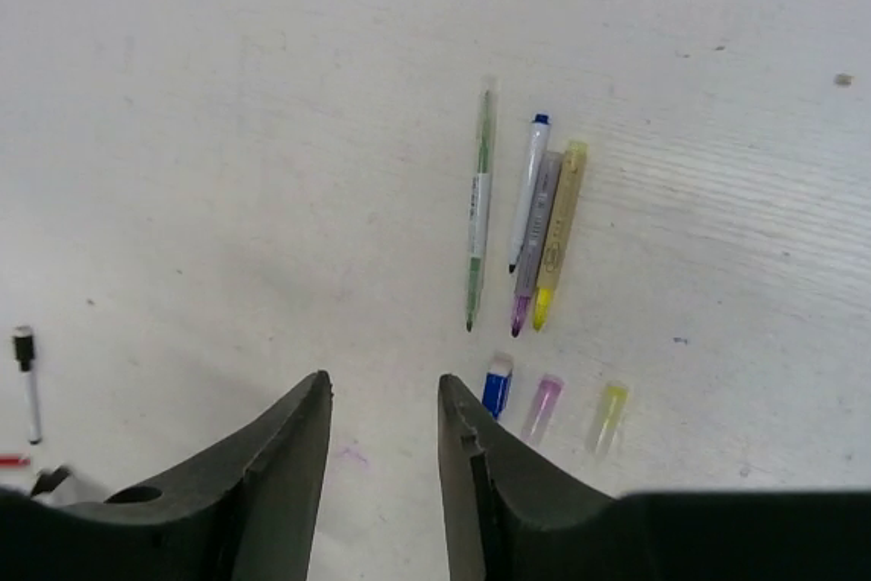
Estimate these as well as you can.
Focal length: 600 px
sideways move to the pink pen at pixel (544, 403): right 8.7 centimeters
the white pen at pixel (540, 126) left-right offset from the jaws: right 7.7 centimeters
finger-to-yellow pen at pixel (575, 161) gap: 21.8 centimeters
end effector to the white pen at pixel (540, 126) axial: 20.7 centimeters
